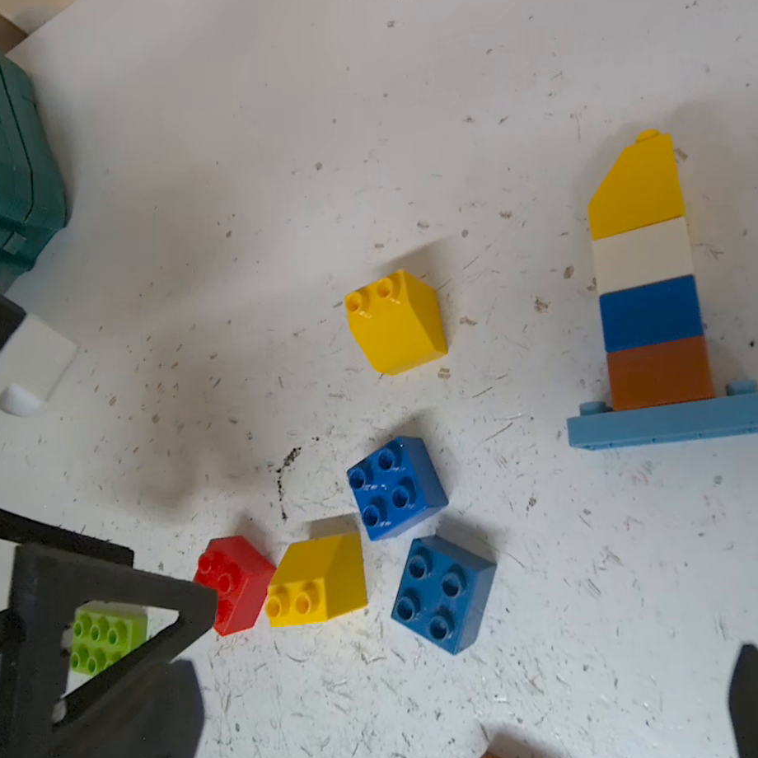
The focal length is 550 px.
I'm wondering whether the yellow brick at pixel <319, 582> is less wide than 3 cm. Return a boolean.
false

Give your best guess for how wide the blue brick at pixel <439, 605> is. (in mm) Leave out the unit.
35

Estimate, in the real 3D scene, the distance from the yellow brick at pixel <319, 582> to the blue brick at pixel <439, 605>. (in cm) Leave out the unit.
5.4

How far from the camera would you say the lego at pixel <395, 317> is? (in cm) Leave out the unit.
23.9

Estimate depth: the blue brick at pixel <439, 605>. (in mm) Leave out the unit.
219

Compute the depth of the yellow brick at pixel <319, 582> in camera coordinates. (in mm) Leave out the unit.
235

